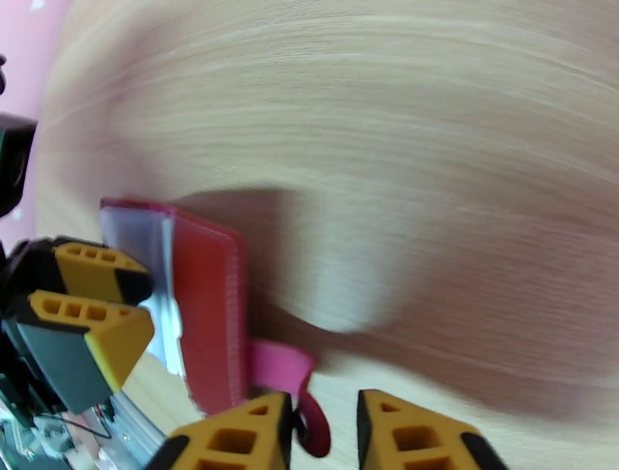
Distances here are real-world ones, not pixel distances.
the spot at pixel column 382, row 212 distance from the spot at pixel column 203, row 195	8.3 centimetres
the spot at pixel column 566, row 90 z-depth	6.3 centimetres
the spot at pixel column 546, row 267 camera range	7.6 centimetres
the spot at pixel column 476, row 86 vs the spot at pixel column 205, row 37 nearer	the spot at pixel column 476, row 86
